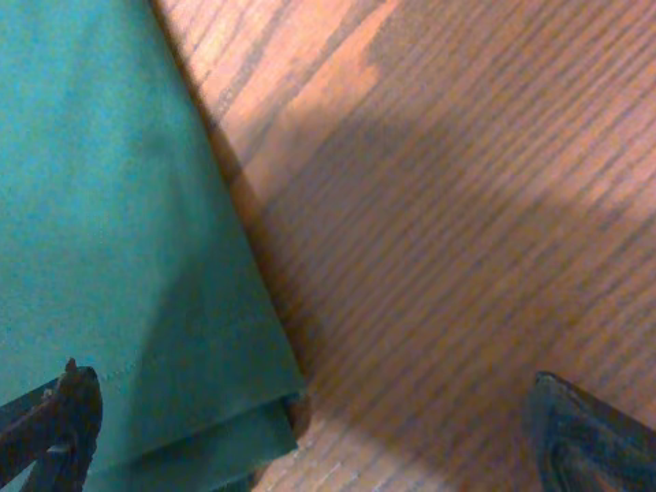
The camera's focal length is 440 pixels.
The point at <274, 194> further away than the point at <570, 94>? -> Yes
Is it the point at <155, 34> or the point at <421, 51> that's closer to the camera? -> The point at <421, 51>
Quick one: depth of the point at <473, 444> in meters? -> 0.102 meters
